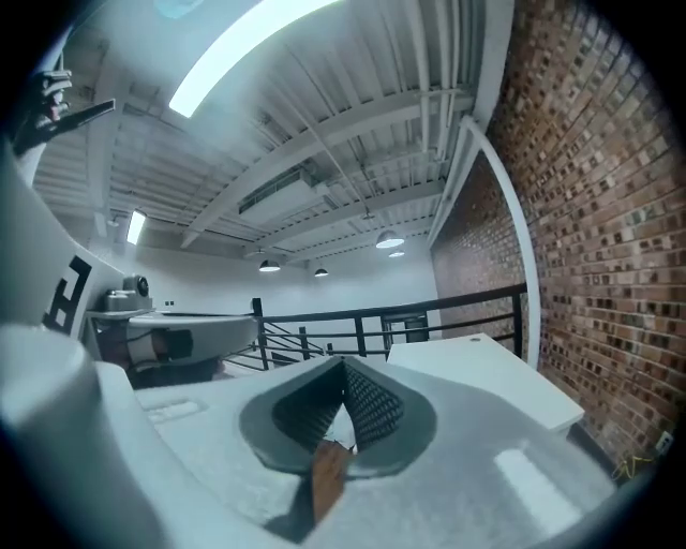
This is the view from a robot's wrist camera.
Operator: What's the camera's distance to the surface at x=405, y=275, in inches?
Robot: 236.7
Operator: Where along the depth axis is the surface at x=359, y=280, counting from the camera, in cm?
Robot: 640.4
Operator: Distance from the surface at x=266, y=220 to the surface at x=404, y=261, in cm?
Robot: 501.4
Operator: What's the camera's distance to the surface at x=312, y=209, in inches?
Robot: 134.6
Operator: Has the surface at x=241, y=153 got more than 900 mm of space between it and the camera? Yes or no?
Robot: Yes.
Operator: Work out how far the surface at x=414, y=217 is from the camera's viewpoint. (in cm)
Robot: 458.1
